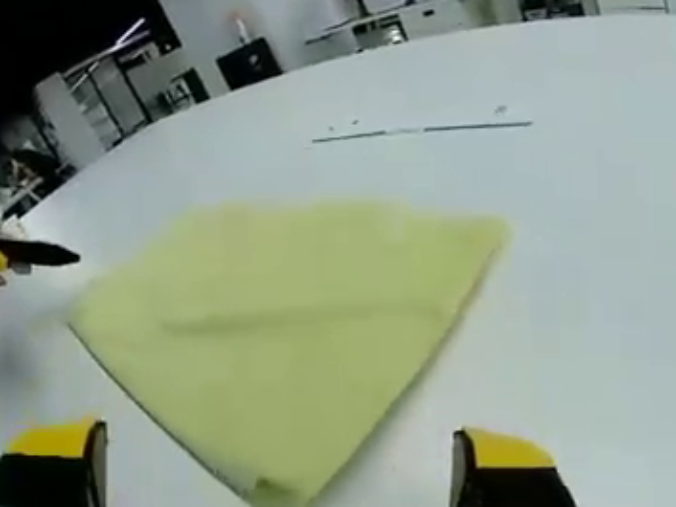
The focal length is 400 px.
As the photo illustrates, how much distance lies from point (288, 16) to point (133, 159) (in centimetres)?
212.4

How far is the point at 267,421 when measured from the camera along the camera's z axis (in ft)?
0.61

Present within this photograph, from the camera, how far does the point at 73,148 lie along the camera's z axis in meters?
5.11

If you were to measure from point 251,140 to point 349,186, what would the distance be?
349 mm

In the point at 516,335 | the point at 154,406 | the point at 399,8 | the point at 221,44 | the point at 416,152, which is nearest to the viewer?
the point at 516,335

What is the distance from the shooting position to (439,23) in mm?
1965

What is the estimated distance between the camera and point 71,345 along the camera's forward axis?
31.4 centimetres

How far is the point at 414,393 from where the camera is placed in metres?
0.18

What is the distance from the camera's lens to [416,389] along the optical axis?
180 mm

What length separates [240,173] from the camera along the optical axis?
53.3 centimetres

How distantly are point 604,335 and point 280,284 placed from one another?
207 millimetres

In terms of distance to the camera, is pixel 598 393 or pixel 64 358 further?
pixel 64 358

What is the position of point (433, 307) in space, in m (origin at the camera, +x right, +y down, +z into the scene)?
(0.052, 0.029, 0.213)

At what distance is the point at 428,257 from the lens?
0.815 ft

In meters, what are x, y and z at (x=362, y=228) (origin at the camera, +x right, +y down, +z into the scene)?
(0.019, -0.018, 0.301)

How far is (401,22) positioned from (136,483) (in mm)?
2423

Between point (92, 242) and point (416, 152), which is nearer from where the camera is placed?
point (416, 152)

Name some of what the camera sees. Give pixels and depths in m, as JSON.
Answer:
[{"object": "garment", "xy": [288, 316], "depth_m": 0.249}]
